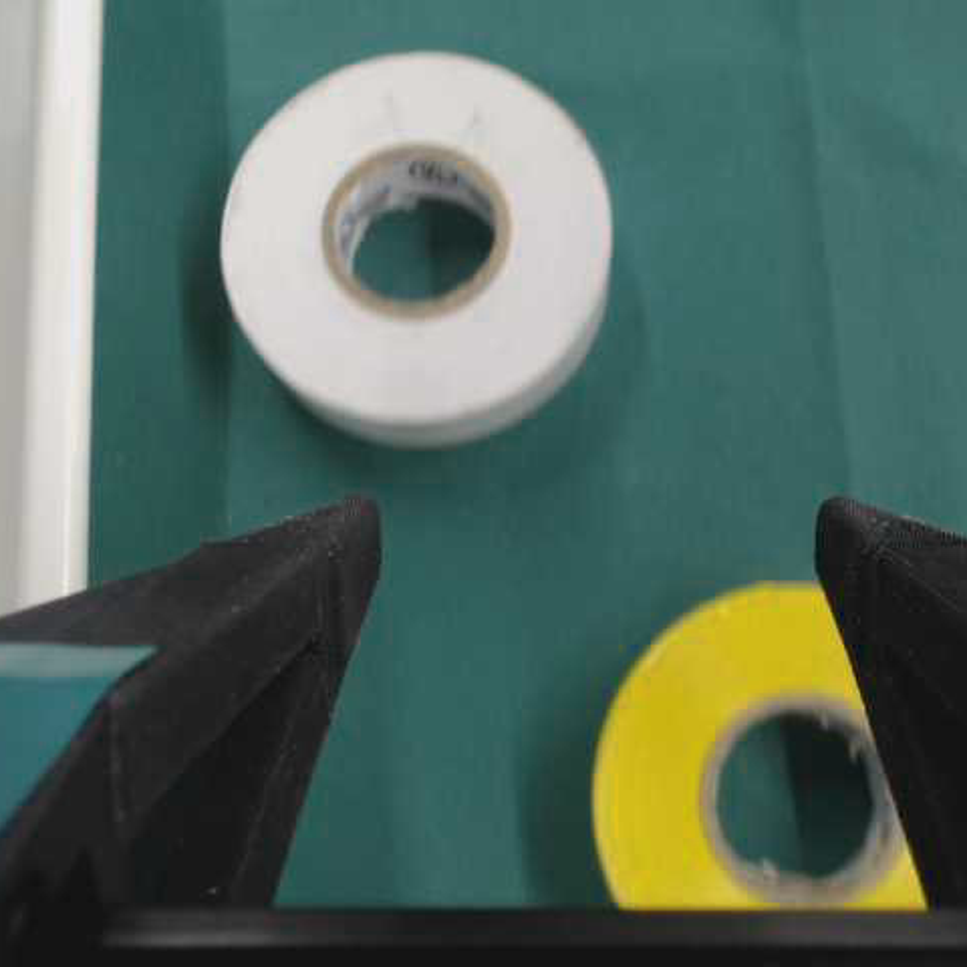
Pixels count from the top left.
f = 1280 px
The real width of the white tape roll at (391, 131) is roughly 0.08 m.
